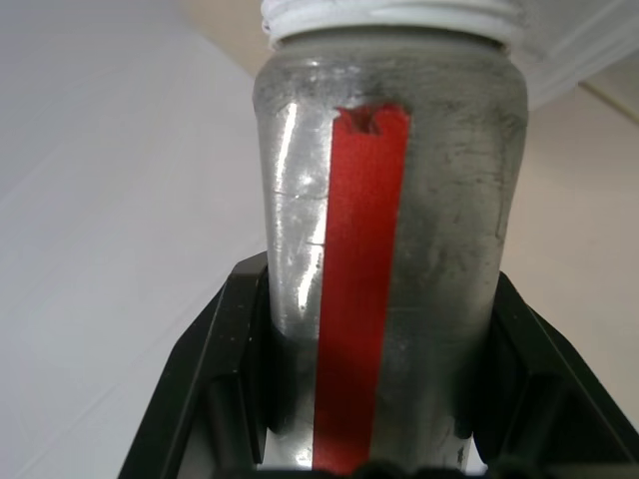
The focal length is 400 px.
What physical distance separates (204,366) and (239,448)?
0.015 meters

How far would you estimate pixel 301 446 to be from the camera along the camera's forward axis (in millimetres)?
69

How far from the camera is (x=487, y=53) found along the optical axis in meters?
0.056

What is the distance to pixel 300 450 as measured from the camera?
7.0cm

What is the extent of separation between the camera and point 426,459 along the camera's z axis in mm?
67

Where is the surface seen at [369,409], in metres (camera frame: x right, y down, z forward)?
(0.008, 0.028, 0.063)

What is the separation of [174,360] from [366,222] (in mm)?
36

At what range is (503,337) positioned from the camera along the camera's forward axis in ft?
0.210

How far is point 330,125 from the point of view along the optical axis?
0.055 meters

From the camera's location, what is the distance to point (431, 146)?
0.177 ft

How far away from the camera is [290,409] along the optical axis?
69 mm

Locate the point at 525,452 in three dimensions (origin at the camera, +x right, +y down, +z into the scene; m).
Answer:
(0.033, 0.034, 0.062)

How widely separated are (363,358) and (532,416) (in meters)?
0.028

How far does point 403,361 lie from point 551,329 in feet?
0.089

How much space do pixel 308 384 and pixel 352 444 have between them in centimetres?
1.3

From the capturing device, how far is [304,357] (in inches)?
2.51

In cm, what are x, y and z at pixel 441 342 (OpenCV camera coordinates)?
(1.9, 1.6, 6.1)
